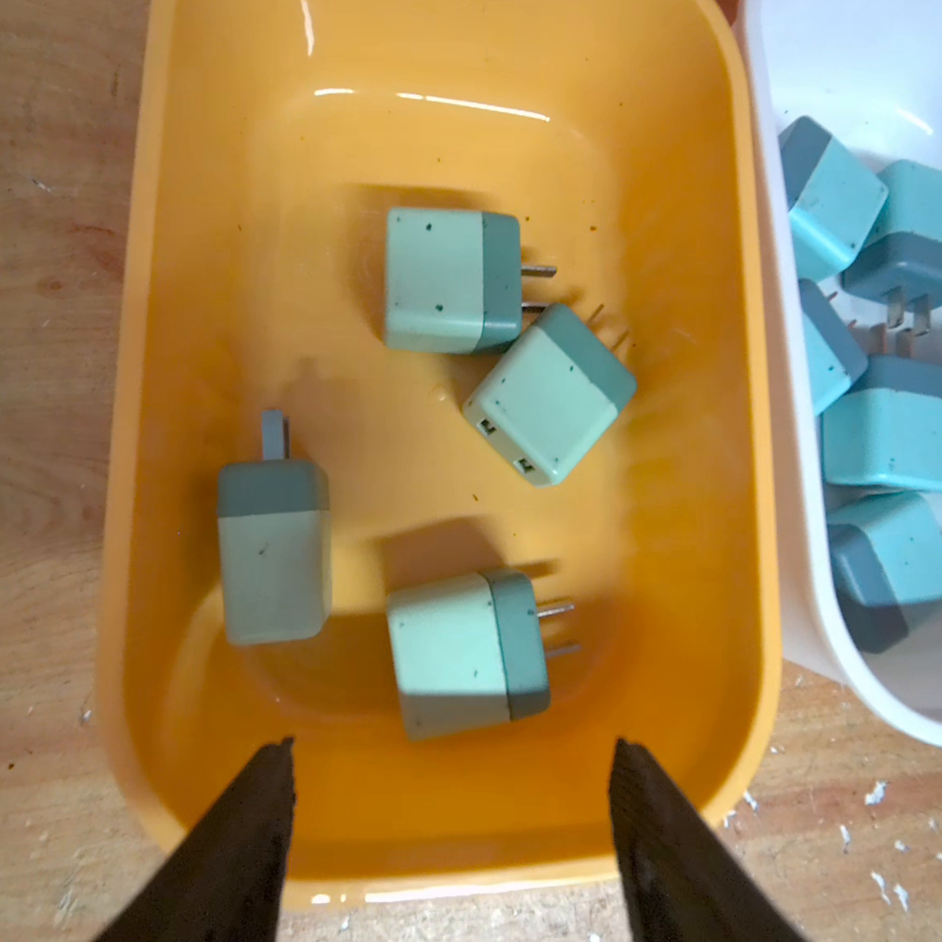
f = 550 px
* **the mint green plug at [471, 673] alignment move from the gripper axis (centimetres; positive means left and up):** -0.8, -3.9
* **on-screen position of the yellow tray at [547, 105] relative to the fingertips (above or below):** above
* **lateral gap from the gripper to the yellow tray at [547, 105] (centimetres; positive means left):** -4.0
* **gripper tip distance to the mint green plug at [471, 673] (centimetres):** 7.0
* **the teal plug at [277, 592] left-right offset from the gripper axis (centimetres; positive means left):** 4.6
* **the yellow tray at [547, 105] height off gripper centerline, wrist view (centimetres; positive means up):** 10.7
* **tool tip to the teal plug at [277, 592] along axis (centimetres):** 5.4
